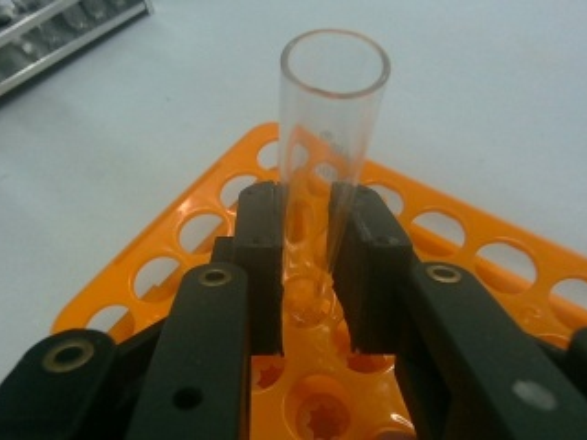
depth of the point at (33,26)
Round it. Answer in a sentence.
I'd estimate 27 centimeters.
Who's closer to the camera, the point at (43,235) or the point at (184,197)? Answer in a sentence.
The point at (184,197) is closer to the camera.
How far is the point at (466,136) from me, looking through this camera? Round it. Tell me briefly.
Looks like 22 centimeters.
